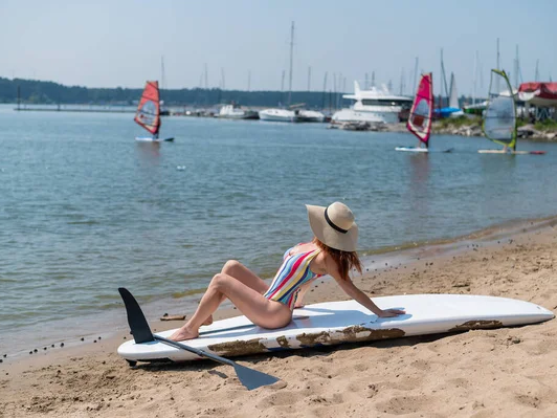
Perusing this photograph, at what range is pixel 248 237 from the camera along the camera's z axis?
12.0 meters

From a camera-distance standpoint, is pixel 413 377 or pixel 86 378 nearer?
pixel 413 377

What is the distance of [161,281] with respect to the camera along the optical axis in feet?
29.2

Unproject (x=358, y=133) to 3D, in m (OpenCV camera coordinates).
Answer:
(9.02, -8.49, 77.56)

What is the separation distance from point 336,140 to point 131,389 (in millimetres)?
55329

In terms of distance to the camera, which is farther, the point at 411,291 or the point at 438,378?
the point at 411,291

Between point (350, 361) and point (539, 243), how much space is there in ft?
22.6

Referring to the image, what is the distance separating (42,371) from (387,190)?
16.5m

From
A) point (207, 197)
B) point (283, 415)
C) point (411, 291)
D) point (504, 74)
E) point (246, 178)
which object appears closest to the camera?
point (283, 415)

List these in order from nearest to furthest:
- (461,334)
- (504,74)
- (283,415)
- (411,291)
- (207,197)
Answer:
(283,415) → (461,334) → (411,291) → (207,197) → (504,74)

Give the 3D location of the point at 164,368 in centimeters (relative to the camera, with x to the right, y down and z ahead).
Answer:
(-87, 122, 531)

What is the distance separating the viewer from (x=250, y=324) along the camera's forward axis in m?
5.65

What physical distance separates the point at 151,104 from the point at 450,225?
3069cm

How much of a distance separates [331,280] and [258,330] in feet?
11.1

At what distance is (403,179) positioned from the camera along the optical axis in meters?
25.0

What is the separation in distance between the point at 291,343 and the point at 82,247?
675 cm

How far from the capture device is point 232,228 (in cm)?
1305

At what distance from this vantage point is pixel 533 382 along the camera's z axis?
3.83 meters

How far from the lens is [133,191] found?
20207 mm

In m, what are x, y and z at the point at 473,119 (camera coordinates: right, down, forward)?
(21.77, -9.92, 76.62)

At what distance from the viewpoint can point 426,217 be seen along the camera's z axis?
15.0m

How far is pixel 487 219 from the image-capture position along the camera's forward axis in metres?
14.6

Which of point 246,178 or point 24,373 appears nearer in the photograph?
point 24,373
